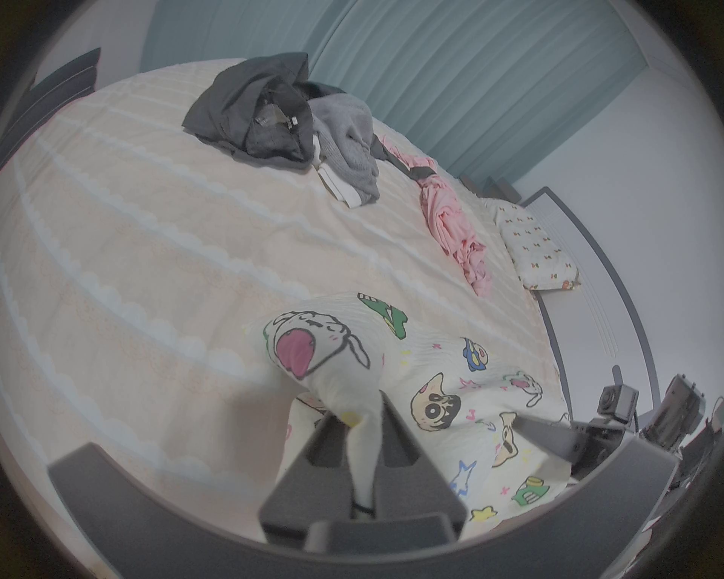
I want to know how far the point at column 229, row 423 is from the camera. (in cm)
about 9.7 cm

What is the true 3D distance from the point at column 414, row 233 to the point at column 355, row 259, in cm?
about 17.2 cm

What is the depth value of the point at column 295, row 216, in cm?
about 21.0 cm

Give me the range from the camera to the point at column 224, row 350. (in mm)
about 118 mm

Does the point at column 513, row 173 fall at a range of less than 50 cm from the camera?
no

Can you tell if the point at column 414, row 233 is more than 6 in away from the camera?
yes

